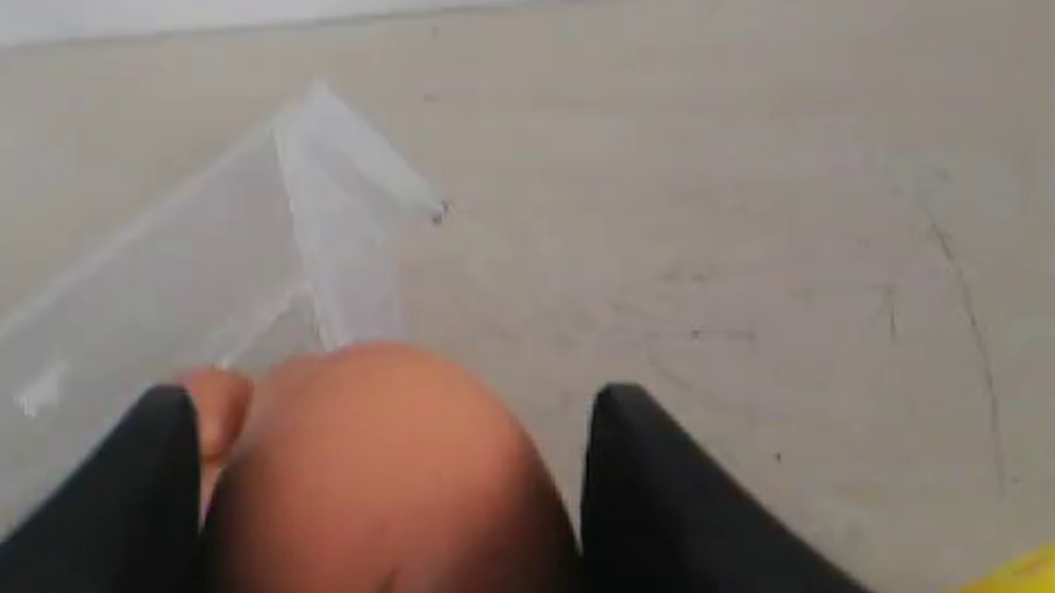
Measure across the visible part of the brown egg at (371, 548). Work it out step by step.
Physical size ≈ 3.8 cm
Endpoints: (204, 548), (576, 548)
Apparent size = 576 - 204 = 372 px
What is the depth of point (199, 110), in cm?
61.0
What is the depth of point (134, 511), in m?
0.090
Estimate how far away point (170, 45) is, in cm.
69.6
